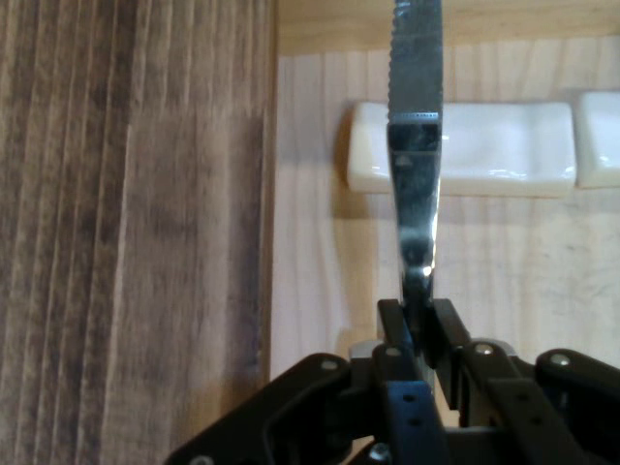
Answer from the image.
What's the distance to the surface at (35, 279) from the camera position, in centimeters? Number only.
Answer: 19.3
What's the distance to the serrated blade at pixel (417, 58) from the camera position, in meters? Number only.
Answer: 0.150
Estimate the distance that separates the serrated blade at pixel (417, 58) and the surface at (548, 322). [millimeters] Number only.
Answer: 170
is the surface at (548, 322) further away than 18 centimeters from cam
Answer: yes
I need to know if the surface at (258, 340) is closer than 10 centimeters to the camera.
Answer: no
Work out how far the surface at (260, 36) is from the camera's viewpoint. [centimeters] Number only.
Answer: 20.2
